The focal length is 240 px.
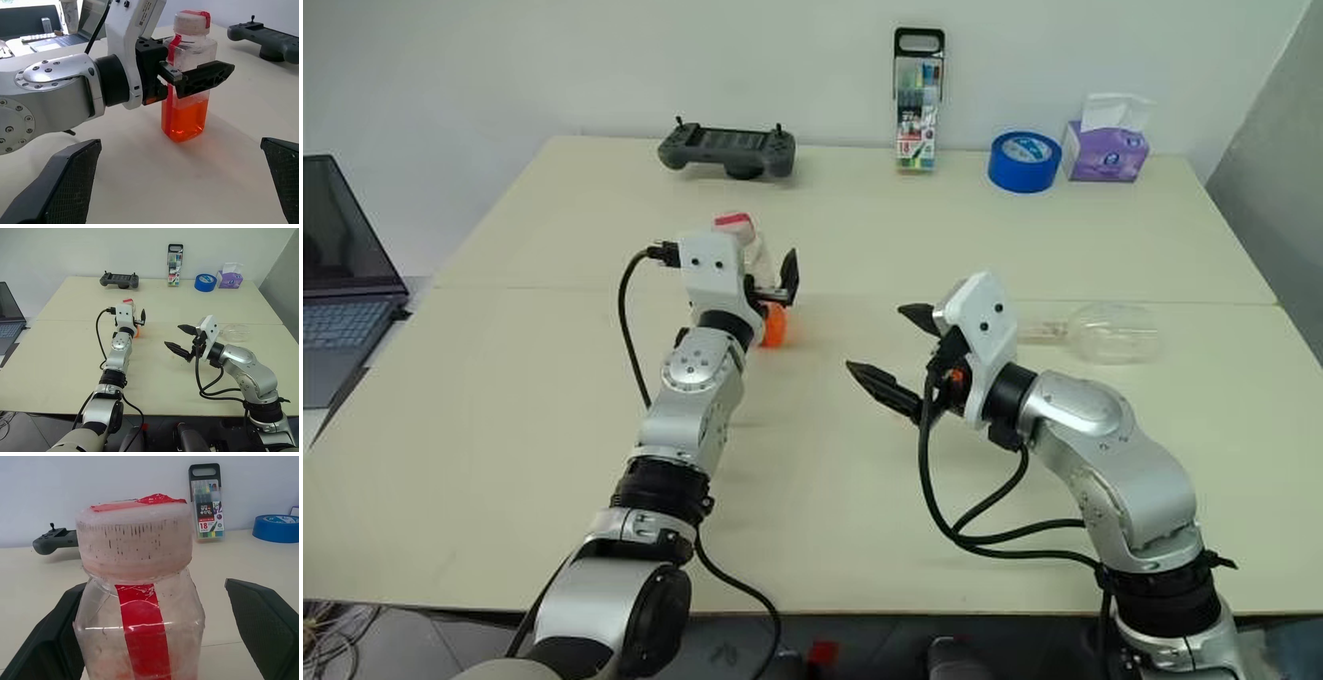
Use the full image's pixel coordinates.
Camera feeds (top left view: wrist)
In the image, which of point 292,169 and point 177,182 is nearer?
point 292,169

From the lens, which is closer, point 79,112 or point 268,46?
point 79,112

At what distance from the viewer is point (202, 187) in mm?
263

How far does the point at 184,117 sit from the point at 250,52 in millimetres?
396

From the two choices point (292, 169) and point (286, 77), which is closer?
point (292, 169)

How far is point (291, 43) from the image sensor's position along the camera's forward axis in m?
0.492

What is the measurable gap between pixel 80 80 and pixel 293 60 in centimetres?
45.0

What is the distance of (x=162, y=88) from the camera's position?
27.0 centimetres

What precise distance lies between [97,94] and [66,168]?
0.535ft

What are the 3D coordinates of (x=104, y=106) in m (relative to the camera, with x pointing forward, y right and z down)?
(0.243, -0.045, -0.005)

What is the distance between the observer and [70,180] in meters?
0.071

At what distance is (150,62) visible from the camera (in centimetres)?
24.2

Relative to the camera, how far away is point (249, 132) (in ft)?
1.122

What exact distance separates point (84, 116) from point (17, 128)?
57 millimetres

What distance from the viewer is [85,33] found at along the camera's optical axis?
1162 mm

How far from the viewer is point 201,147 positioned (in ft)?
1.043

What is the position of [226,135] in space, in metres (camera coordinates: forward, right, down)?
(0.338, 0.110, 0.033)
